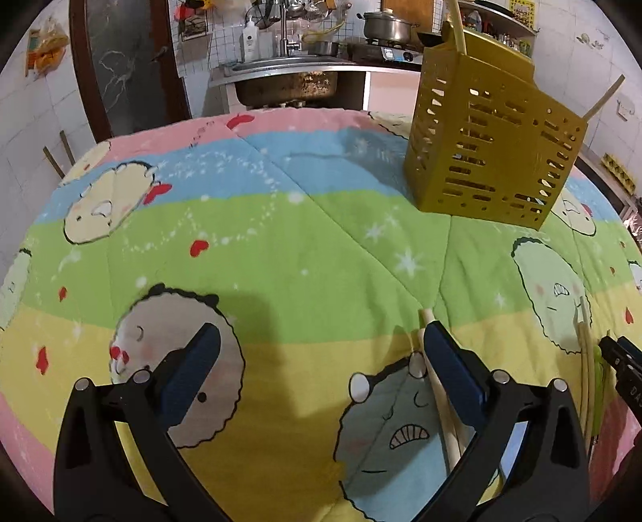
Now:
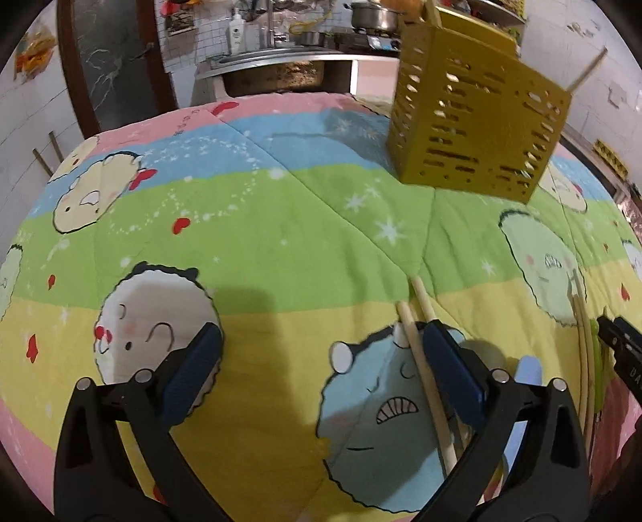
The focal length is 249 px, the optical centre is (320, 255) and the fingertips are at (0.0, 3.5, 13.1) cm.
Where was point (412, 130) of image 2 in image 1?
[432, 159]
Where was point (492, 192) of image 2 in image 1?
[506, 220]
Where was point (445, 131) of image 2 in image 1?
[464, 160]
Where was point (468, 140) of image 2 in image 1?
[486, 169]
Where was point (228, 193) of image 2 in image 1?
[247, 216]
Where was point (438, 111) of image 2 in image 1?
[459, 141]
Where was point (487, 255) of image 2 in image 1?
[500, 287]
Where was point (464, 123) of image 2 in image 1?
[483, 152]
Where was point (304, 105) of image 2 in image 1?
[321, 122]
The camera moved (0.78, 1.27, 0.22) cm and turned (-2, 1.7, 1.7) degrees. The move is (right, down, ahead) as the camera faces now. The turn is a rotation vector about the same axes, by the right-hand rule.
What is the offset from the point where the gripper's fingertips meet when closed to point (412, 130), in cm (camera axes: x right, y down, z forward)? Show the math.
In image 1: (432, 159)
Lens distortion: too large to triangulate
Depth by eye ≈ 15.6 cm
Right of the camera ≈ 6.7 cm
Down from the camera ≈ -9.1 cm
Offset = (right, down, depth) - fingertips = (6.7, -9.1, 15.6) - (0.0, 3.5, 13.1) = (6.7, -12.6, 2.5) cm
Between the fingers? no
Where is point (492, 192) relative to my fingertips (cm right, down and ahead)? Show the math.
In image 1: (506, 220)
Lens distortion: too large to triangulate
Depth by eye ≈ 18.3 cm
Right of the camera ≈ 15.7 cm
Down from the camera ≈ -5.8 cm
Offset = (right, down, depth) - fingertips = (15.7, -5.8, 18.3) - (0.0, 3.5, 13.1) = (15.7, -9.3, 5.2) cm
Between the fingers? no
